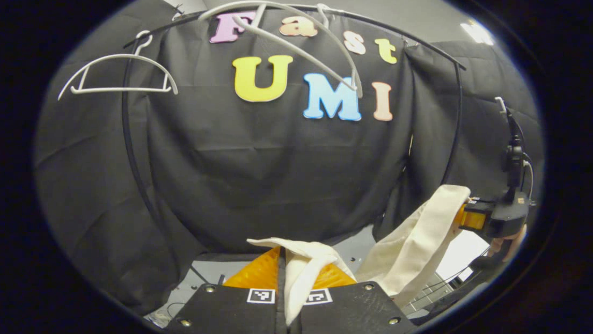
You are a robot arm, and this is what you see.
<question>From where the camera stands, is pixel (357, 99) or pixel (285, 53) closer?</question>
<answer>pixel (285, 53)</answer>
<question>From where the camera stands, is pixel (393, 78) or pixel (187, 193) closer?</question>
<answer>pixel (187, 193)</answer>
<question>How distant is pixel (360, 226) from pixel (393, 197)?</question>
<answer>roughly 0.411m</answer>
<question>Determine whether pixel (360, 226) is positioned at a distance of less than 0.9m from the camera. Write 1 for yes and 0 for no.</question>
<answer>0</answer>
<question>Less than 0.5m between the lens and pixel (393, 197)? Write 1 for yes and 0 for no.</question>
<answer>0</answer>
